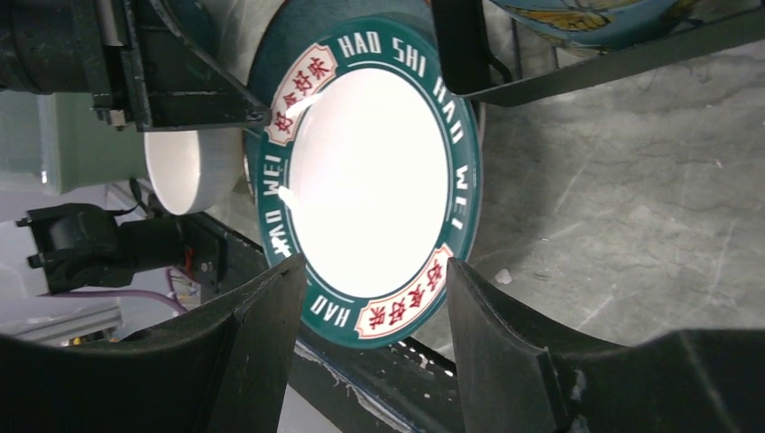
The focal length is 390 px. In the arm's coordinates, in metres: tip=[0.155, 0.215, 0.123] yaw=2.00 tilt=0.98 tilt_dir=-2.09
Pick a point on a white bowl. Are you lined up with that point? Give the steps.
White bowl: pixel (195, 158)
Where the gripper would land if lowered vertically: (461, 239)
Error right in the image ≈ -0.240 m
Error up in the image ≈ 0.043 m
Image right, in the arm's axes = (cos(yaw), sin(yaw)) = (cos(2.00), sin(2.00)) = (-0.416, 0.909)
Image up, in the arm's axes = (-sin(yaw), cos(yaw)) = (-0.909, -0.416)
Move = error right × image right + error up × image up = -0.240 × (-0.416, 0.909) + 0.043 × (-0.909, -0.416) = (0.061, -0.236) m
Target = tip + move = (0.155, 0.215) + (0.061, -0.236) = (0.216, -0.021) m
Distance to move = √(0.061² + (-0.236)²) = 0.244 m
Lined up (within 0.02 m)? 0.244 ≥ 0.02, so no
